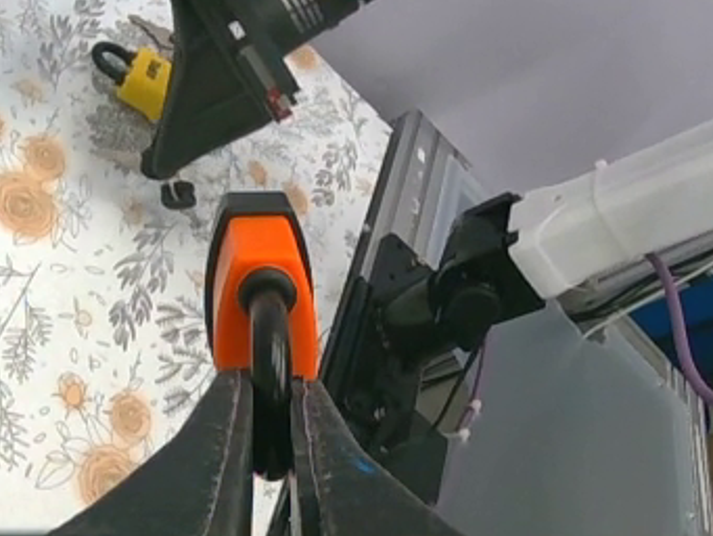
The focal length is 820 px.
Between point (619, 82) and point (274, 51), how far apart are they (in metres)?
0.47

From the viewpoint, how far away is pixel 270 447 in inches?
5.10

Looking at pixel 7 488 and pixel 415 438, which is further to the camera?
pixel 415 438

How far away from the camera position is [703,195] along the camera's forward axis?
0.51 m

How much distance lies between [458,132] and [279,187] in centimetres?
29.5

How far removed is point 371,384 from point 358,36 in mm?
378

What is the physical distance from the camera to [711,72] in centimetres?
79.4

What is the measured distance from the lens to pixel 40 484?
0.41 meters

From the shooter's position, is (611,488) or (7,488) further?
(611,488)

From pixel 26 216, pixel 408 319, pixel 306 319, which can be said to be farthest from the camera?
pixel 408 319

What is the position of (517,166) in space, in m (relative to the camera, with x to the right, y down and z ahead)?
(0.171, -0.108, 0.905)

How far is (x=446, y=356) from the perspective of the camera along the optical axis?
720 millimetres

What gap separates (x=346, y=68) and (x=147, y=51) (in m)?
0.31

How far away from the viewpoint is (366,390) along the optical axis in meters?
0.62

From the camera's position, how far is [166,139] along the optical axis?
49.0 centimetres

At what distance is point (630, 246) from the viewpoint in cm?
54.4

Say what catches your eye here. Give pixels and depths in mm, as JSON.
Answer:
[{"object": "orange padlock", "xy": [260, 262], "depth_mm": 152}]

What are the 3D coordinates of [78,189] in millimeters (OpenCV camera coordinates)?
(-177, -50, 509)
